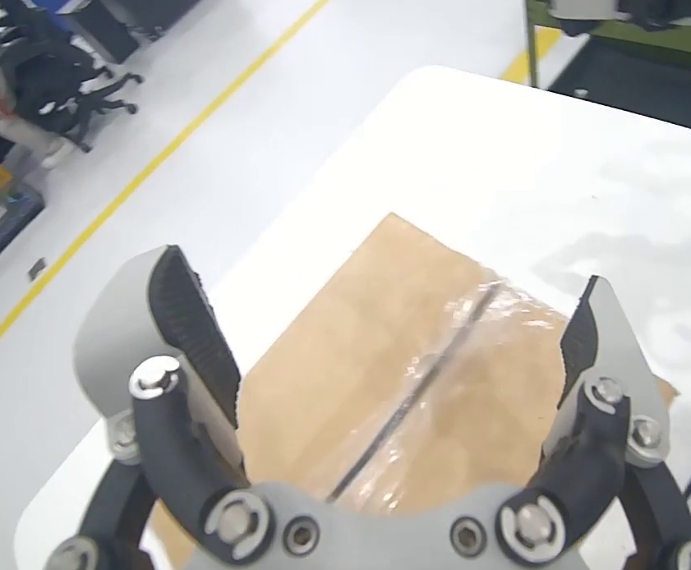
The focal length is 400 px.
### Tell me the distance between the camera and the surface at (335, 431). No need to be exact.
About 0.5 m.

### In three-dimensional space, how far apart are the surface at (445, 57) and the surface at (316, 440)? No need to be exact.
About 1.7 m.

### which is nearer, the surface at (68, 20) or the surface at (316, 440)
The surface at (316, 440).

### In this picture, how far from the camera is the surface at (573, 123)? No need to be exact.
About 0.5 m.

### Quick check: how far is the surface at (335, 431) from the surface at (361, 88)? No need to be exact.
About 1.7 m.

### how far away is the surface at (573, 123) from the surface at (68, 20)
No need to be exact.
About 3.8 m.

